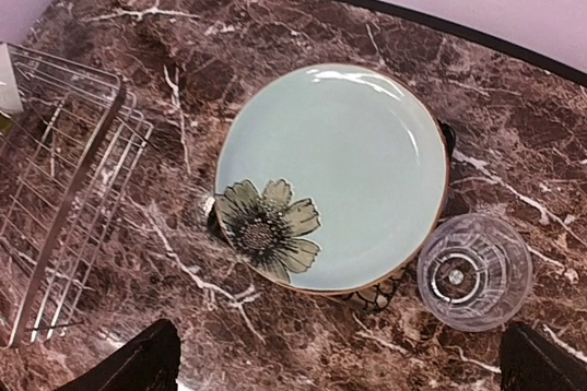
Q1. how far is the large pale-green flower plate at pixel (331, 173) away from the gripper tips
a) 10.5 cm
b) 22.3 cm
c) 100.3 cm
d) 47.3 cm
A1. b)

